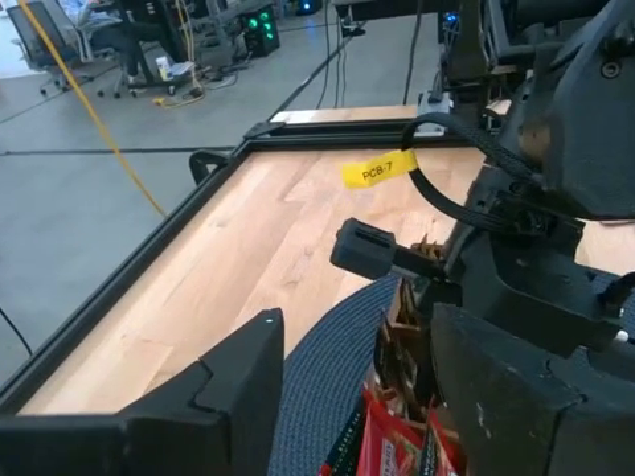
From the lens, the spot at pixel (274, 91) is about 385.4 centimeters away.
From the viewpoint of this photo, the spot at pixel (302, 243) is 51.7 centimeters away.
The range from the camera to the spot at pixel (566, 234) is 20.3 centimeters.
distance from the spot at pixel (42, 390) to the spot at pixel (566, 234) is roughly 45.5 centimeters
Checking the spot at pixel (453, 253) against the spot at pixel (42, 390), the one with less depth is the spot at pixel (453, 253).
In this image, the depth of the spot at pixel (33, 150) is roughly 379.6 centimeters.
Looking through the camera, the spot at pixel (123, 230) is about 238.5 centimeters away.
